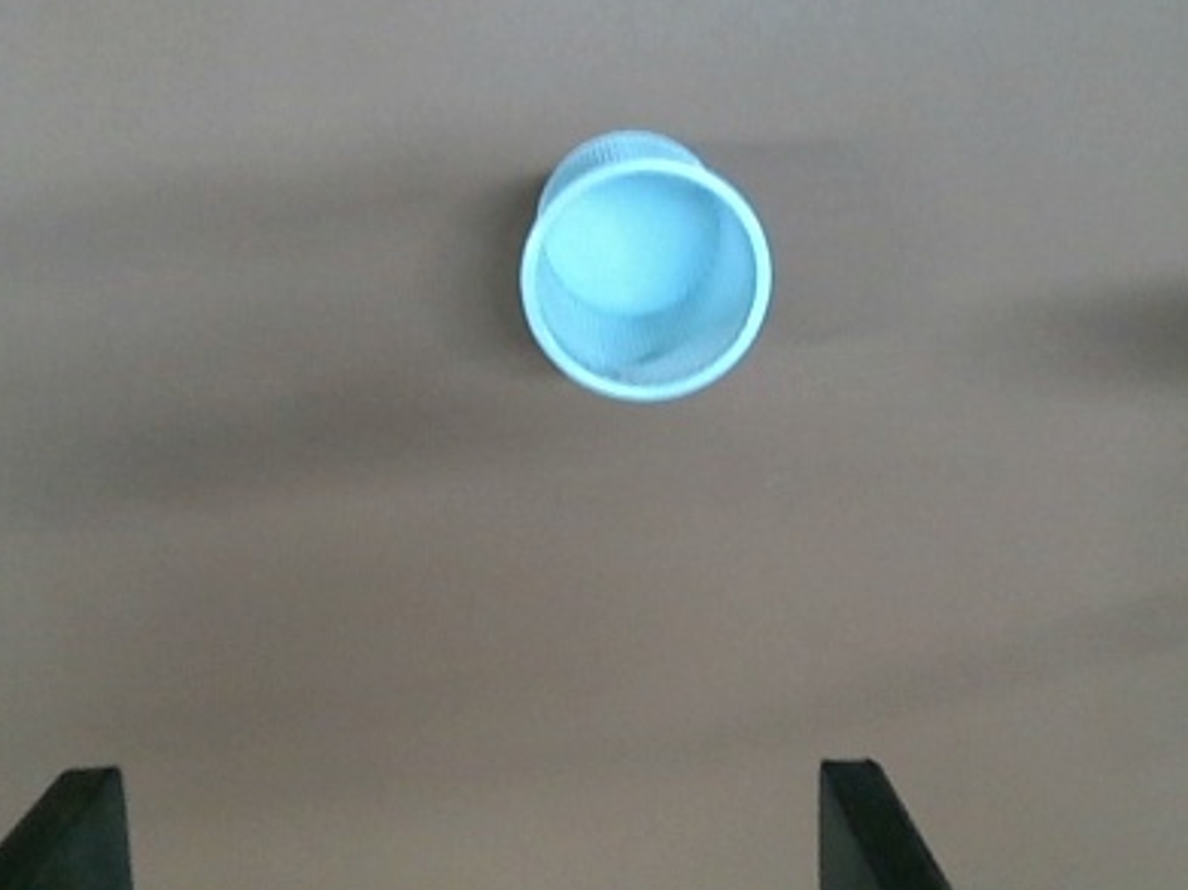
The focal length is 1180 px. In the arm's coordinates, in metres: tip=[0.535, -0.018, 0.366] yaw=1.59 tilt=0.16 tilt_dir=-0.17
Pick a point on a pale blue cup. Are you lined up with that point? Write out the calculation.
Pale blue cup: at (648, 265)
Spot straight below the gripper: (534, 317)
Gap right in the picture ≈ 0.047 m
Gap up in the picture ≈ 0.000 m
Picture right, in the arm's axes = (cos(yaw), sin(yaw)) = (cos(1.59), sin(1.59)) = (-0.019, 1.000)
Picture up, in the arm's axes = (-sin(yaw), cos(yaw)) = (-1.000, -0.019)
Move = gap right × picture right + gap up × picture up = 0.047 × (-0.019, 1.000) + 0.000 × (-1.000, -0.019) = (-0.001, 0.047) m
Goal = tip + move = (0.535, -0.018) + (-0.001, 0.047) = (0.534, 0.029) m
Distance to move = √((-0.001)² + 0.047²) = 0.047 m
Lined up (within 0.02 m)? 0.047 ≥ 0.02, so no
